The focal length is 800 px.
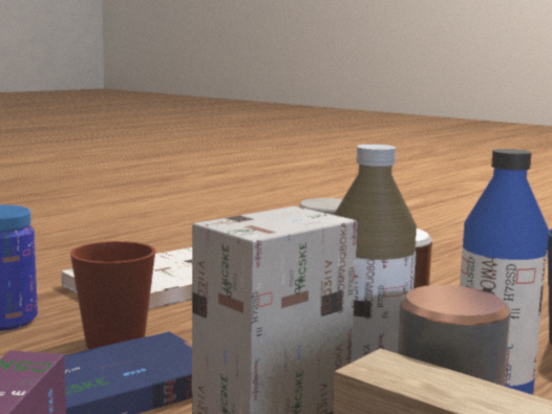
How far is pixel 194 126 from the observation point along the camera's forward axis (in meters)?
2.675

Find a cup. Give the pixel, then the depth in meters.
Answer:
[113,289], 0.708 meters

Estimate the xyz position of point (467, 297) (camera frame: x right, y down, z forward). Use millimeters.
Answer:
(133, 63, 560)

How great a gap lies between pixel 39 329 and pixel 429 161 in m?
1.352

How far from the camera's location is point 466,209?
1.411m

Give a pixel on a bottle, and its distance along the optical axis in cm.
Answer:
(510,258), 62.4 cm

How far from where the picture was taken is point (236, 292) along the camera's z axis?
0.516 m

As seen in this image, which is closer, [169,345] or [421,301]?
[421,301]

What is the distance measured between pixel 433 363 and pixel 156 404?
223 millimetres

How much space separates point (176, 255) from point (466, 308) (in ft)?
1.732

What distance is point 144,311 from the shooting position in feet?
2.416

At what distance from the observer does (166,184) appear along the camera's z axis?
1.583 m

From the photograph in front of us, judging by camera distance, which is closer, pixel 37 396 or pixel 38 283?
pixel 37 396

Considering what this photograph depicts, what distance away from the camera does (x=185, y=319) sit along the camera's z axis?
0.824m

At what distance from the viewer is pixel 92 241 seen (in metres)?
1.129

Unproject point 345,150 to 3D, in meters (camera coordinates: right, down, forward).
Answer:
(0.187, -0.152, 2.148)

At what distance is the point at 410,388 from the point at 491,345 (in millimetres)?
82

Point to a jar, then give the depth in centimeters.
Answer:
(0,267), 75.9 centimeters

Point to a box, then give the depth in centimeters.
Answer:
(270, 329), 52.1 centimeters

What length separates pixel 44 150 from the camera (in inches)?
80.03
